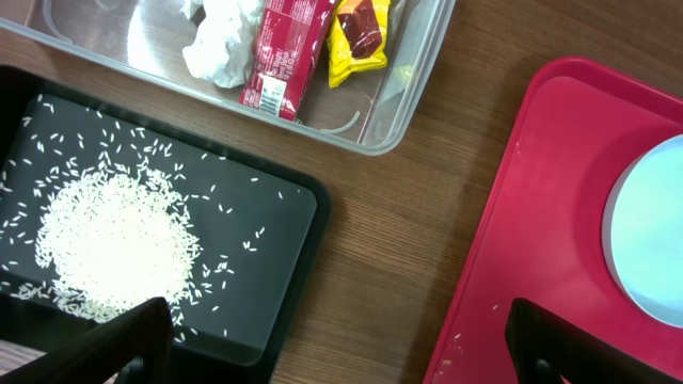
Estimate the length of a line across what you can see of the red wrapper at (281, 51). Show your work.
Real span ≈ 4.6 cm
Edge pixels: (255, 43), (315, 62)
Span in the image = √((315 - 255)² + (62 - 43)²) = 63 px
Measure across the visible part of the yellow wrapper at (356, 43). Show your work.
Real span ≈ 4.5 cm
Edge pixels: (328, 43), (384, 43)
Span in the image = 384 - 328 = 56 px
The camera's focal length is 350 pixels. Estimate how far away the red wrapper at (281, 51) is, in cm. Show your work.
Depth = focal length · real span / span in the image = 350 · 4.6 / 63 = 25.6 cm
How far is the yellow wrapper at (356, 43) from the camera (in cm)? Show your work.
Depth = focal length · real span / span in the image = 350 · 4.5 / 56 = 28.1 cm
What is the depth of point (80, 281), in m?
0.280
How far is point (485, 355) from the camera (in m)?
0.322
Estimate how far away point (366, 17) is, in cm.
25.6
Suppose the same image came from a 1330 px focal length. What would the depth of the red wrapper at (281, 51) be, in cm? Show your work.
Depth = focal length · real span / span in the image = 1330 · 4.6 / 63 = 97.1 cm
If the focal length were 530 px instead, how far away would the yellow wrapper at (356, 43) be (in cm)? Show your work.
Depth = focal length · real span / span in the image = 530 · 4.5 / 56 = 42.6 cm
